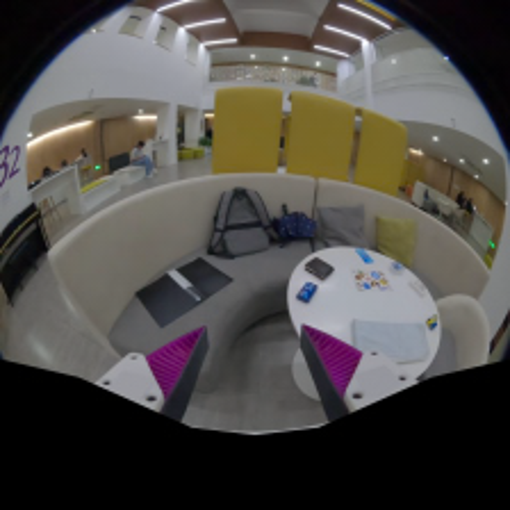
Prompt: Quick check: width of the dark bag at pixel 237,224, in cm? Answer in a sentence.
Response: The estimated width of the dark bag at pixel 237,224 is 41.7 centimeters.

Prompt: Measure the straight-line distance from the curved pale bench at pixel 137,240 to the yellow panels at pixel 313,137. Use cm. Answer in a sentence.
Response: Measured in 3D, the distance from the curved pale bench at pixel 137,240 to the yellow panels at pixel 313,137 is 146.9 centimeters.

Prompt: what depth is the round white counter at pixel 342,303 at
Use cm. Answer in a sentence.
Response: Measured from the camera, the round white counter at pixel 342,303 is 71.9 centimeters away.

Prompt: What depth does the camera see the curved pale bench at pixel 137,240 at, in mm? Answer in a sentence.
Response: From the lens, the curved pale bench at pixel 137,240 is about 937 millimeters away.

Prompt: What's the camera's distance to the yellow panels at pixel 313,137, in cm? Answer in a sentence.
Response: The z-distance from the camera to the yellow panels at pixel 313,137 is 137.1 centimeters.

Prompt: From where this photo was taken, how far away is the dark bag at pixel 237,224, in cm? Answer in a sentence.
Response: Looking through the camera, the dark bag at pixel 237,224 is about 134.9 centimeters away.

